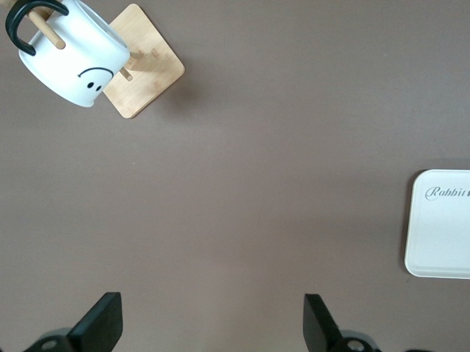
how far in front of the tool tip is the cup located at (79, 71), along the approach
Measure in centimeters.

roughly 18.0 cm

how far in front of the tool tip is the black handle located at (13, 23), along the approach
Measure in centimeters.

roughly 16.2 cm

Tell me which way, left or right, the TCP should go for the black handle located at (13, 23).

left

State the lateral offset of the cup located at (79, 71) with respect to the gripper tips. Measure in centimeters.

15.5 cm left

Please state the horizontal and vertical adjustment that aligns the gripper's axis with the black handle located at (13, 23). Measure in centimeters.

21.0 cm left, then 22.0 cm up

